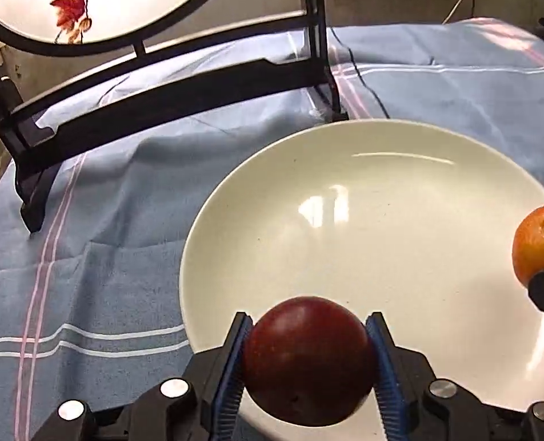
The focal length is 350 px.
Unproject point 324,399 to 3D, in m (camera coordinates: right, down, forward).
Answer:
(0.014, 0.049, 0.086)

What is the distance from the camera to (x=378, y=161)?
0.272 metres

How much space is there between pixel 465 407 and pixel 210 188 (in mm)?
272

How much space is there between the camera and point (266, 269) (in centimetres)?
22.9

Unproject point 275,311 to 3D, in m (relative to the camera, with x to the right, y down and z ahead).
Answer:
(0.001, 0.026, 0.100)

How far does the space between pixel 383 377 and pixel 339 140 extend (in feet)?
0.729

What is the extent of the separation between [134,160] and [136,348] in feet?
0.665

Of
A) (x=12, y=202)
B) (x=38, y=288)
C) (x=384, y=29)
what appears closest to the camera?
(x=38, y=288)

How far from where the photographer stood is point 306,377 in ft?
0.282

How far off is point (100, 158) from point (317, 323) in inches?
14.16

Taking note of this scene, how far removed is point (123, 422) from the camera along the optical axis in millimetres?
69

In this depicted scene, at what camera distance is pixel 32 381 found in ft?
0.653

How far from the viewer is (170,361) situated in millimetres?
202

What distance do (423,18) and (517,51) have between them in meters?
0.596

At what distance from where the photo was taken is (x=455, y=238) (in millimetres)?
221

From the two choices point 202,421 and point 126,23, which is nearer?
point 202,421

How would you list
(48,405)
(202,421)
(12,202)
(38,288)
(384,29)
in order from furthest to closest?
(384,29) > (12,202) > (38,288) > (48,405) > (202,421)

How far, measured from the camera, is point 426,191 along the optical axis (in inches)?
9.88

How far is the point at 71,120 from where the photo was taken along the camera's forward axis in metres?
0.331

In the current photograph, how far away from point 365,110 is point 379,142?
0.309ft

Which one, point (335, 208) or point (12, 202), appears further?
point (12, 202)

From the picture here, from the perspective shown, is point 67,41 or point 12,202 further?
point 12,202

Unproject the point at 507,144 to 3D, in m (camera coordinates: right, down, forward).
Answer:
(0.230, -0.079, 0.286)
